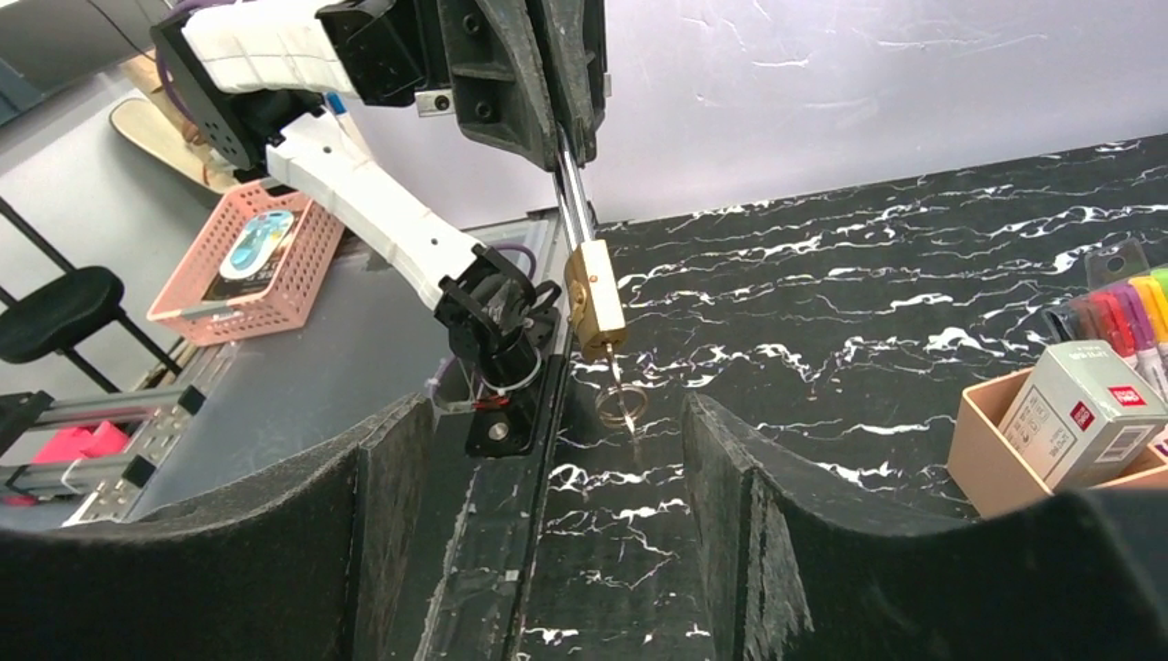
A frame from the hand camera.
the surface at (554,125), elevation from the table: 36.5 cm
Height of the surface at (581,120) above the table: 36.5 cm
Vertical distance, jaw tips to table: 32.7 cm
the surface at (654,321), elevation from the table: 0.0 cm
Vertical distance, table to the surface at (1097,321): 11.5 cm
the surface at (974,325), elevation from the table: 0.0 cm
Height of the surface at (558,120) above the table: 36.4 cm
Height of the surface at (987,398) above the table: 8.0 cm
